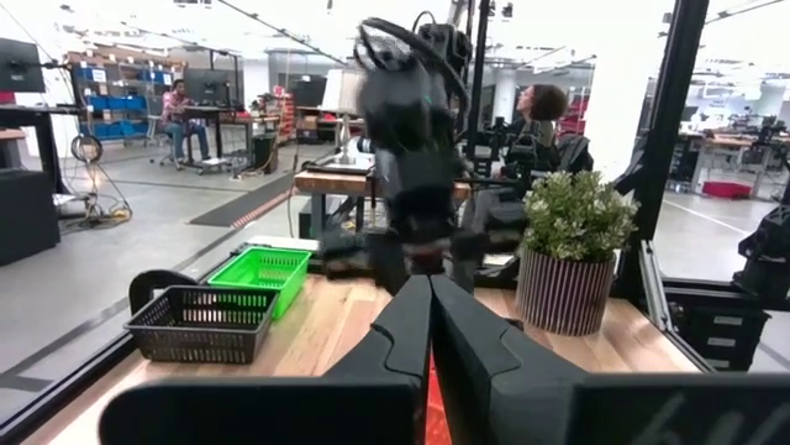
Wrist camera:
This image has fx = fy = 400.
pre-approach end effector alignment for the black basket at [220, 335]: left by 21.7 cm, then down by 22.2 cm
TCP approach distance the black basket at [220, 335]: 29.3 cm
